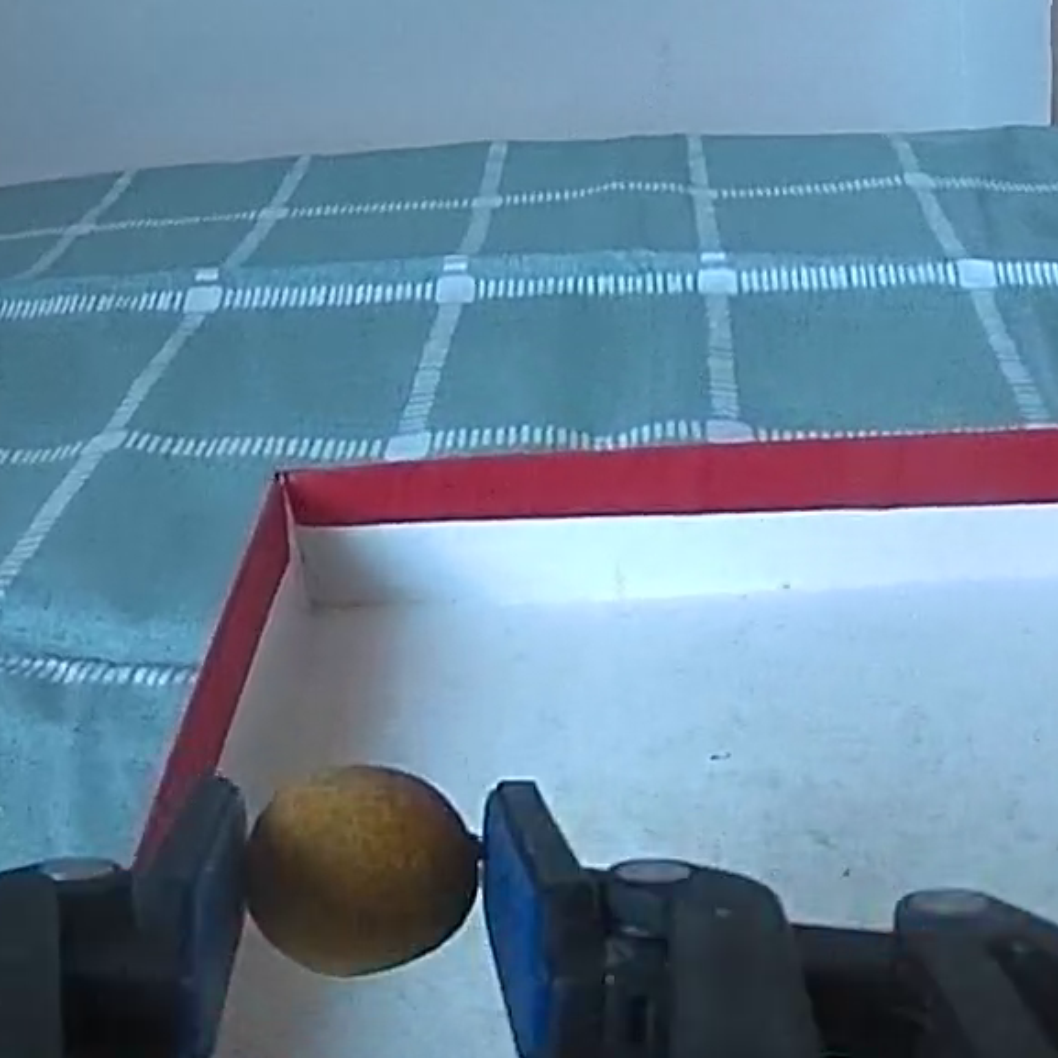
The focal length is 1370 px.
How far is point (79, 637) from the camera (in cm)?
31.4
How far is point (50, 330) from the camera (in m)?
0.485
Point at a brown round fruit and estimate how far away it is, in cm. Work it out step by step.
Location: (363, 868)
Edge pixels: (362, 765), (362, 972)
Span in the image = 972 - 765 = 207 px
Real span ≈ 2.1 cm
Depth = focal length × real span / span in the image = 1370 × 2.1 / 207 = 13.9 cm
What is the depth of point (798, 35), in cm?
78.8
